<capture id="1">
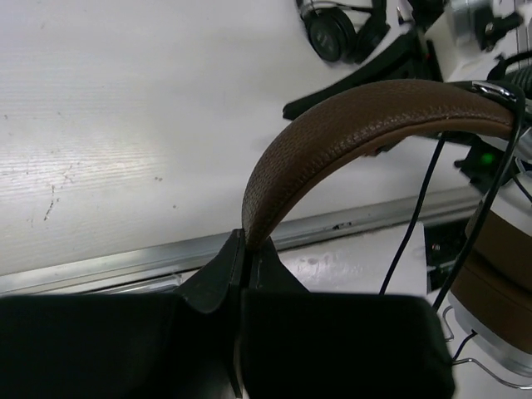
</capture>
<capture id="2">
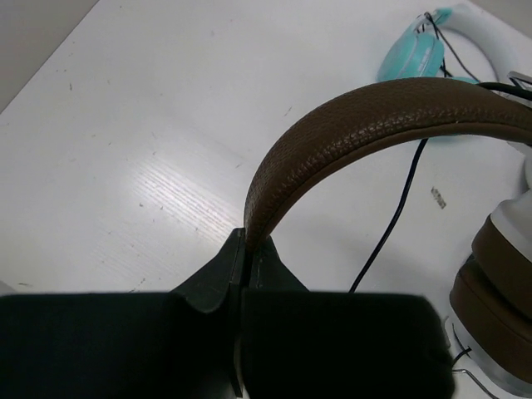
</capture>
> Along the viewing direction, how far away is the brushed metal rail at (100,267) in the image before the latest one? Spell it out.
thirty-nine centimetres
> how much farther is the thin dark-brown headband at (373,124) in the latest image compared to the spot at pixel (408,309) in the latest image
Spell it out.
six centimetres
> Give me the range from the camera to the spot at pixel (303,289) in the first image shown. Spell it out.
eight centimetres
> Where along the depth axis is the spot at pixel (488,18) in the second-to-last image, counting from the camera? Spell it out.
twenty-two centimetres
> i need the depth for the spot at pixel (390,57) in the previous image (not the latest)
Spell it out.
twenty-seven centimetres
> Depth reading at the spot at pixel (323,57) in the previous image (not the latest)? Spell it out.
forty-eight centimetres
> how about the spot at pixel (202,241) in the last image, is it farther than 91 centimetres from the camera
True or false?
false
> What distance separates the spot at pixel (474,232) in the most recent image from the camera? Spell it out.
forty-four centimetres
